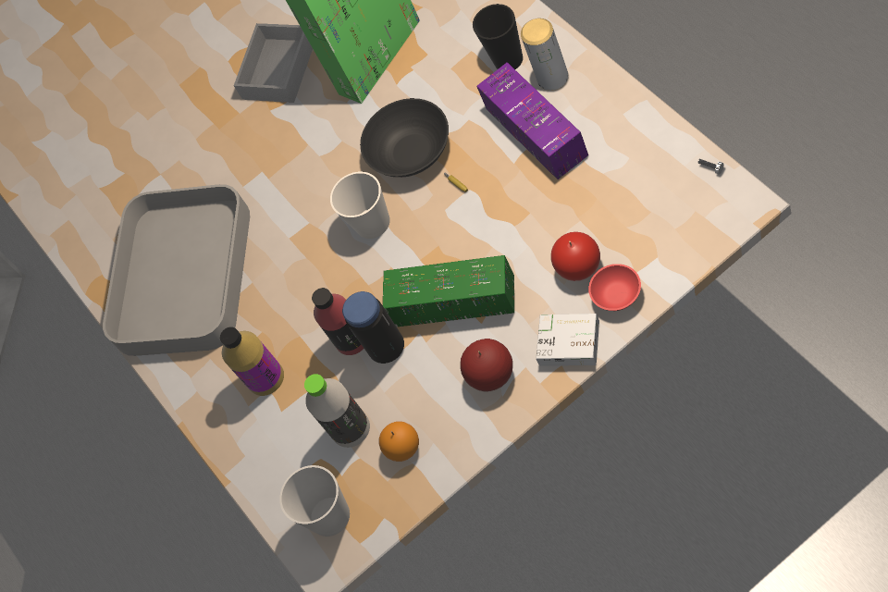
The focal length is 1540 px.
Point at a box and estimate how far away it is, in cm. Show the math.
Pixel: (533, 120)
Opposite edges: (488, 77), (577, 163)
Apparent size = √((577 - 488)² + (163 - 77)²) = 124 px
True size ≈ 20.9 cm
Distance from the camera = focal length · true size / apparent size = 1540 · 20.9 / 124 = 259.6 cm
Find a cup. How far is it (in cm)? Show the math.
Pixel: (499, 34)
Opposite edges: (480, 41), (517, 34)
Apparent size = √((517 - 480)² + (41 - 34)²) = 38 px
True size ≈ 6.3 cm
Distance from the camera = focal length · true size / apparent size = 1540 · 6.3 / 38 = 255.3 cm
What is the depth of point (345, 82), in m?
2.62
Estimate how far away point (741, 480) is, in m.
2.88
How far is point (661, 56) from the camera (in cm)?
338.4
